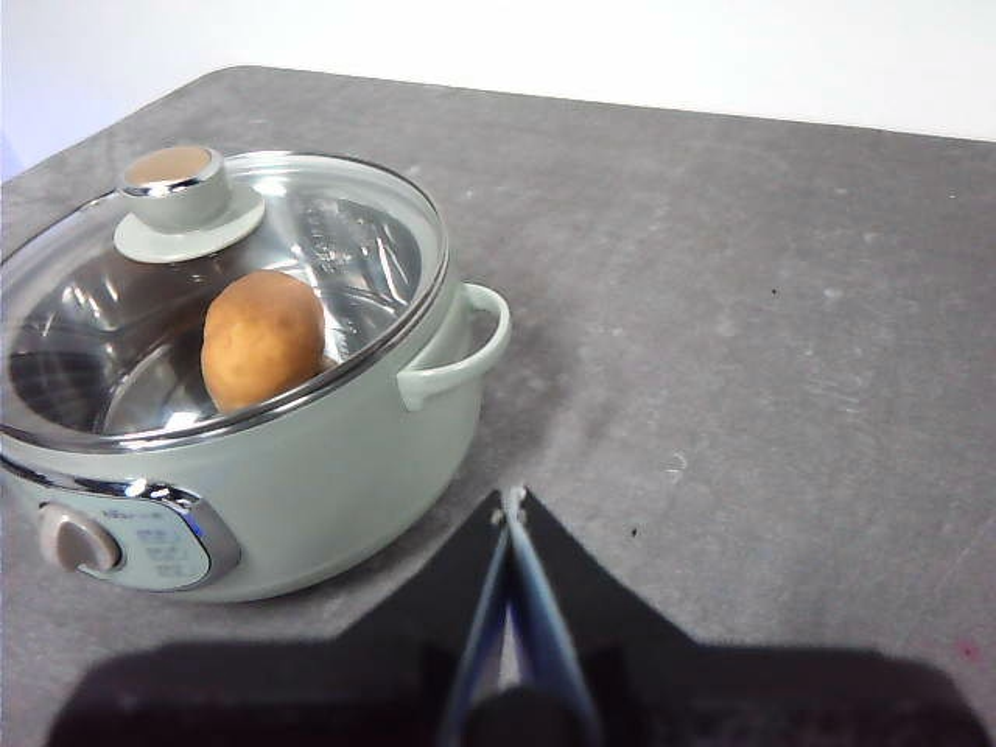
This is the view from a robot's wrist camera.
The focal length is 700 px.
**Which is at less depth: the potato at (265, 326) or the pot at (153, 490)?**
The pot is in front.

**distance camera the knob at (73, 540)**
Looks like 296mm.

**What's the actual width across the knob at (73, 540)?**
Somewhere near 34mm.

